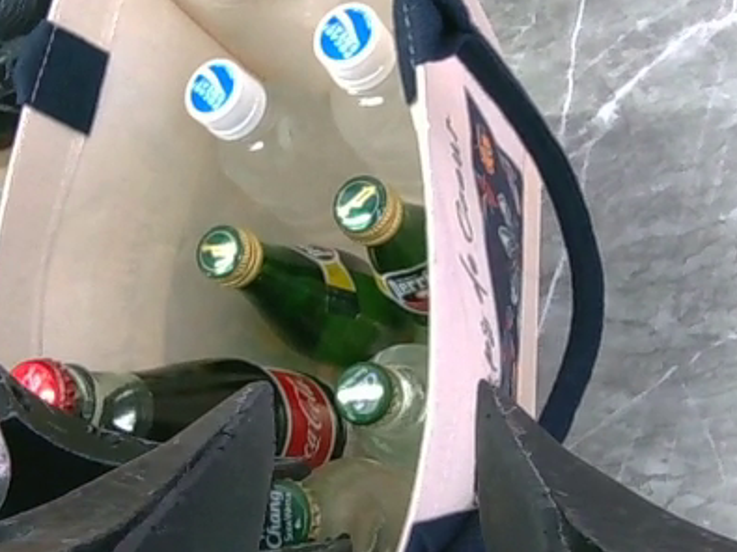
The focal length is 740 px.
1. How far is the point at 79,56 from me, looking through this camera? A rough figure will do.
32 centimeters
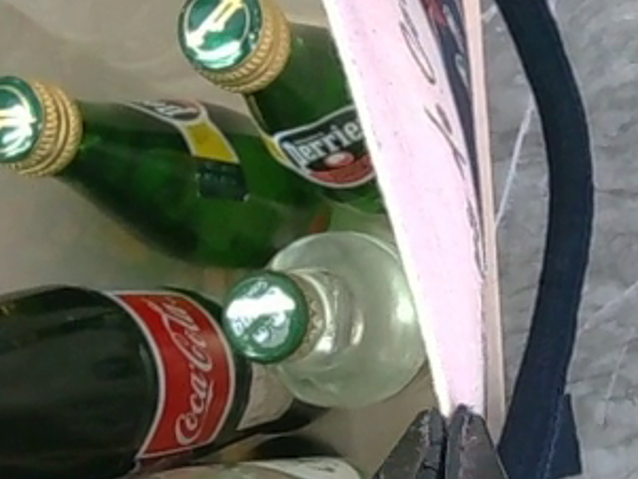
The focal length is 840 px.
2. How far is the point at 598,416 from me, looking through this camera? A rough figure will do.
36 centimeters
